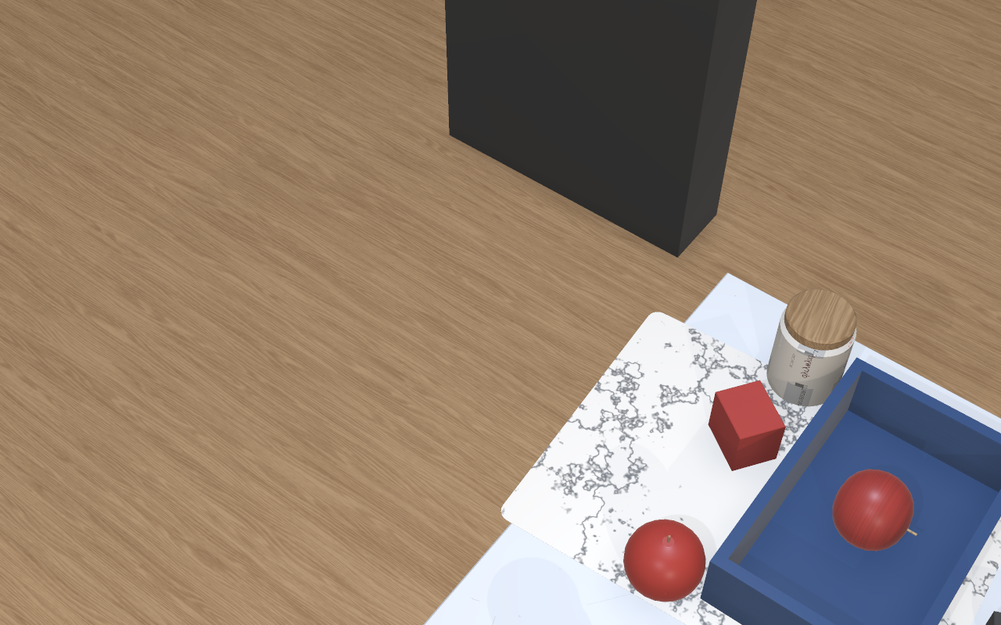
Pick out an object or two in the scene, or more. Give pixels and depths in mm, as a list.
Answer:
- jar [812,347]: 1386 mm

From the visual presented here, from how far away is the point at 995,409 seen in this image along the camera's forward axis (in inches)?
99.07

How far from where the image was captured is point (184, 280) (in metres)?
2.706

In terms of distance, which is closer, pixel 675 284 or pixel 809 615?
pixel 809 615

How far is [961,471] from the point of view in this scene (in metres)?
1.410

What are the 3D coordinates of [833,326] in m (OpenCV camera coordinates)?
(0.344, 0.015, 1.389)

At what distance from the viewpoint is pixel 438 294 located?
8.813 feet

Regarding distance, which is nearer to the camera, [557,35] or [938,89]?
[557,35]

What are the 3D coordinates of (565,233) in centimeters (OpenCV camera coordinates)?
(13.4, -16.5, 279.3)

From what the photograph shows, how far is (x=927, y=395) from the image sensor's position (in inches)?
54.48

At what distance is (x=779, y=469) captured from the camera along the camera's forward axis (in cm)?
132.6

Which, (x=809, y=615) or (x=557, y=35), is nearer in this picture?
(x=809, y=615)

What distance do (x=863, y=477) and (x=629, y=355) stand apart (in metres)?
0.307

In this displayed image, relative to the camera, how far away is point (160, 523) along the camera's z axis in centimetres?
235.4

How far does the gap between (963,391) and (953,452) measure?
121.4 centimetres

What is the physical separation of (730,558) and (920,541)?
222mm

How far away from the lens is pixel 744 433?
1.369 metres

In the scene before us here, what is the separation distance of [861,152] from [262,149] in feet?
4.309
